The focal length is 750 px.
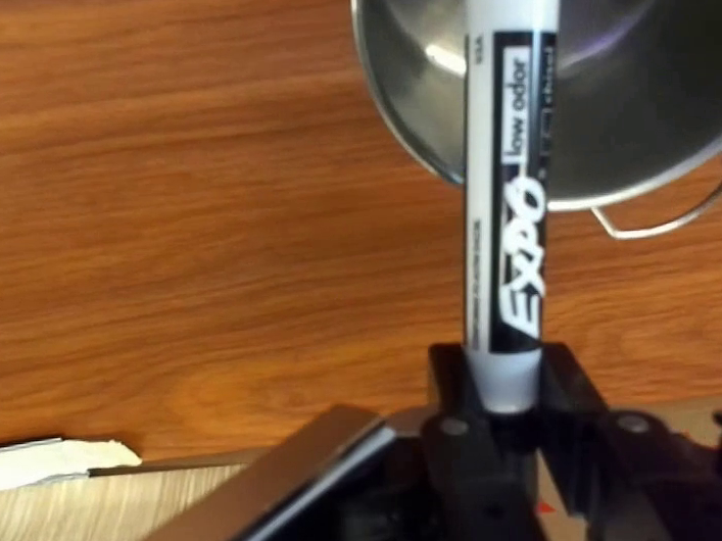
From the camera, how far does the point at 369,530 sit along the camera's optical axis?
0.383 ft

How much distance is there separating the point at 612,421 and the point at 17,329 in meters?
0.230

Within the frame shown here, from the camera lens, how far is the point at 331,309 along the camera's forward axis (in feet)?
0.917

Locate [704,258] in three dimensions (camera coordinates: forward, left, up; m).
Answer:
(0.269, -0.125, 0.004)

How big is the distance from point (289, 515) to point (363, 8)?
11.0 centimetres

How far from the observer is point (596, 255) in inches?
10.52

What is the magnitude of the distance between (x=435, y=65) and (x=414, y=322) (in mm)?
107

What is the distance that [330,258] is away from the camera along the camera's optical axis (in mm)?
265

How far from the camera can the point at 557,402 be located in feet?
0.457

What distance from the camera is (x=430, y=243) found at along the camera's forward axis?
0.262m

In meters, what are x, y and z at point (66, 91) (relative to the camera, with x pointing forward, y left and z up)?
(0.227, 0.087, 0.053)

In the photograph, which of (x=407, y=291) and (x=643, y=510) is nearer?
(x=643, y=510)

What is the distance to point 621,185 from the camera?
173 millimetres

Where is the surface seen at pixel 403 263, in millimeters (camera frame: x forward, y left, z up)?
(267, -15, 2)

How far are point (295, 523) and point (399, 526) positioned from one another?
0.026m

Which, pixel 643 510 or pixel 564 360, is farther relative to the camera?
pixel 564 360

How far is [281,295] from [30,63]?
10.8 centimetres

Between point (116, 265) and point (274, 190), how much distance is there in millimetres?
64

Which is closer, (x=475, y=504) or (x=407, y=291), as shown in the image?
(x=475, y=504)

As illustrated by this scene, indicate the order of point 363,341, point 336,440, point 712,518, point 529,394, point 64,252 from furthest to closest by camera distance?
1. point 363,341
2. point 64,252
3. point 529,394
4. point 336,440
5. point 712,518

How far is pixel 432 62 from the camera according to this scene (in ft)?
0.679

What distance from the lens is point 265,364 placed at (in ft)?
0.967

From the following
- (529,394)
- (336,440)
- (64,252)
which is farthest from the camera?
(64,252)
